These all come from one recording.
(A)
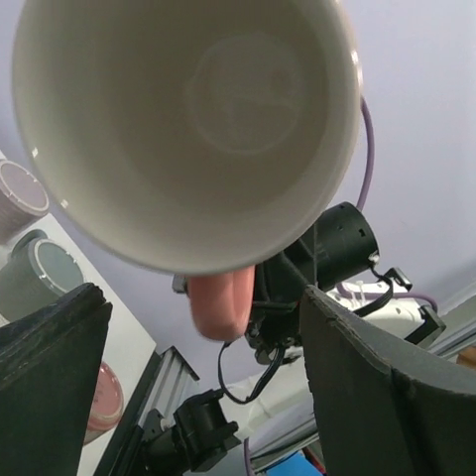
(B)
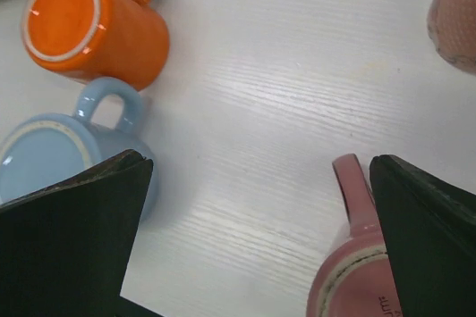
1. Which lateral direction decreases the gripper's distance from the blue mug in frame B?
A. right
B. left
B
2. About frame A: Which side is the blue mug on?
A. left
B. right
A
